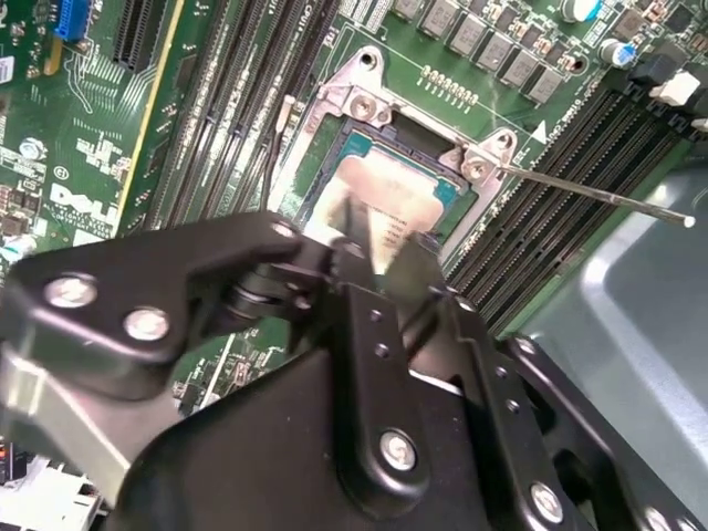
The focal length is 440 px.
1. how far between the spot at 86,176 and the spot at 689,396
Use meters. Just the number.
0.217
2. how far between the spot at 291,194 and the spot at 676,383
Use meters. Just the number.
0.143
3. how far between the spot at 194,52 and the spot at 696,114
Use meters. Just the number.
0.156
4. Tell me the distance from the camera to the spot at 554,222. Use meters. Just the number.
0.172
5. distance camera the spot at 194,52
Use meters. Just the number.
0.131
